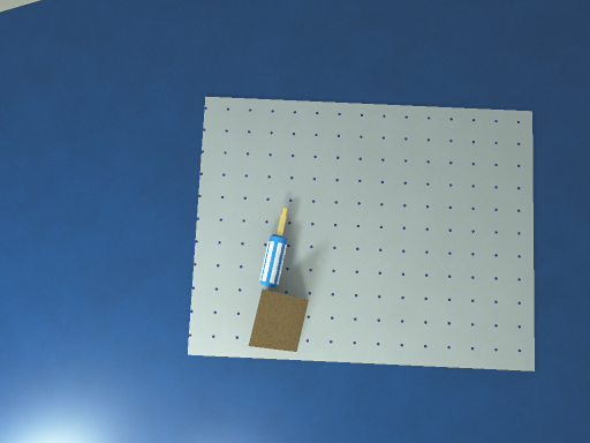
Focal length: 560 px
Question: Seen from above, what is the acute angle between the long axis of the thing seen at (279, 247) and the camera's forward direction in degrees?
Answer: 12 deg.

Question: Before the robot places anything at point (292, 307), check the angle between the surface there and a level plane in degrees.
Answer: 50 deg.

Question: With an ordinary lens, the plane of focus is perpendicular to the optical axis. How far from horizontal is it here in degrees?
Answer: 7 deg.

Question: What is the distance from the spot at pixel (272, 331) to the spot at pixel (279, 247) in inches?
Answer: 4 in.

